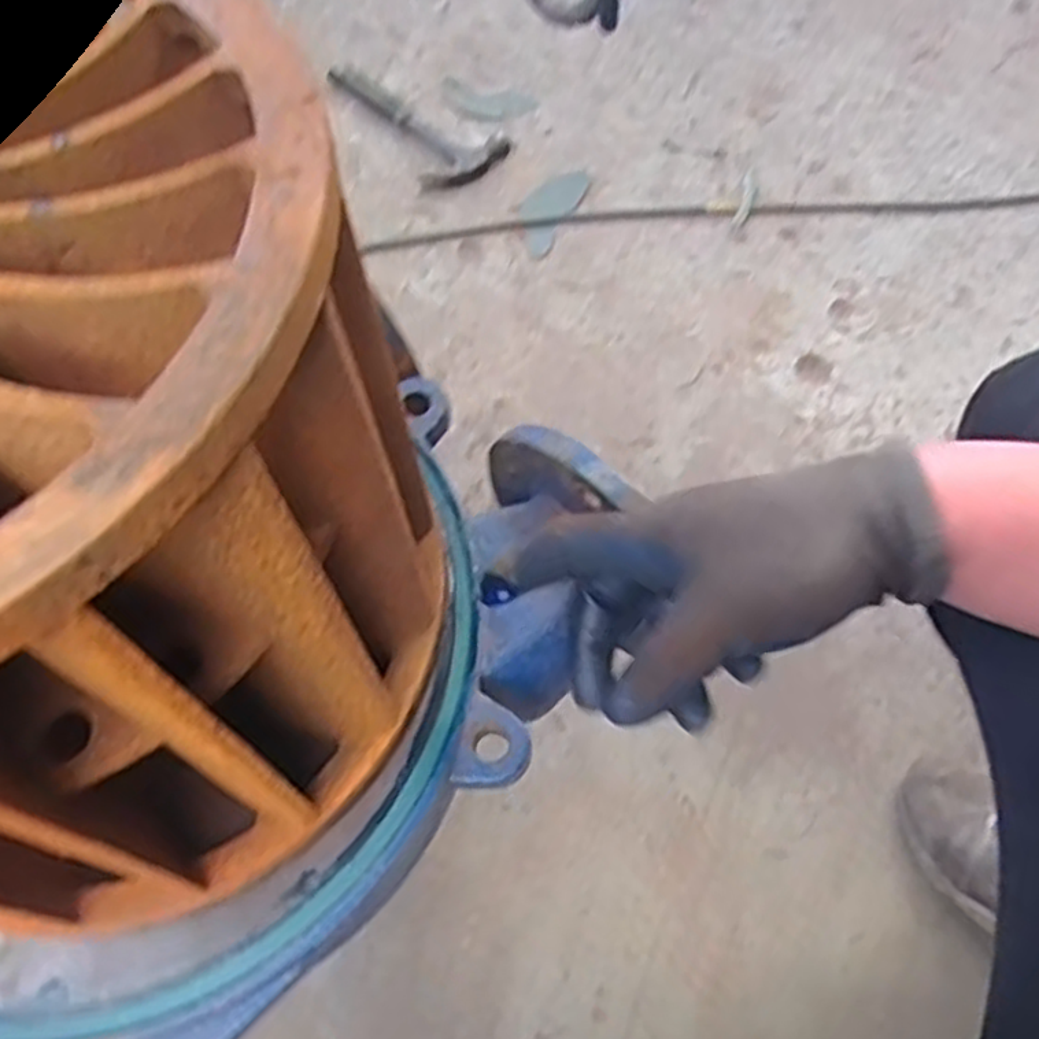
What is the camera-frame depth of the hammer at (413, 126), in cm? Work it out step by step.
Edge pixels: (326, 74), (507, 155)
Actual span across the view ≈ 28.3 cm
Apparent span = √((507 − 326)² + (155 − 74)²) = 198 px
Focal length ≈ 910 px
Depth = focal length × actual span ÷ apparent span = 910 × 28.3 ÷ 198 = 130.1 cm
